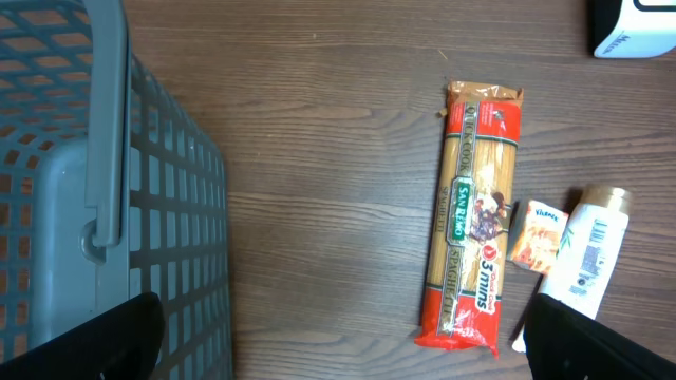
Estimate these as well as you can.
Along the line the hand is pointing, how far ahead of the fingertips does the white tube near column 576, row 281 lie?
22.4 cm
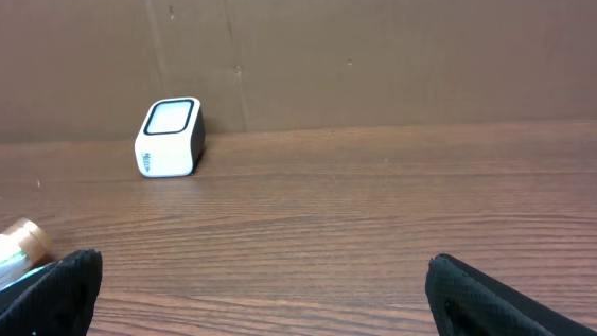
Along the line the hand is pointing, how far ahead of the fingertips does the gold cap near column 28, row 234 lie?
20.7 cm
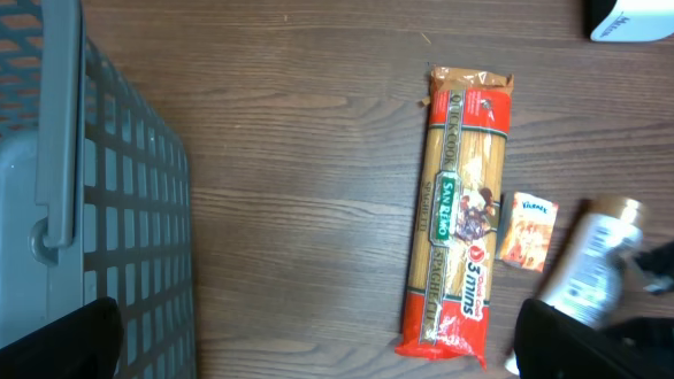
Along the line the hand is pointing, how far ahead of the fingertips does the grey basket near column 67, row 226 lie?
6.9 cm
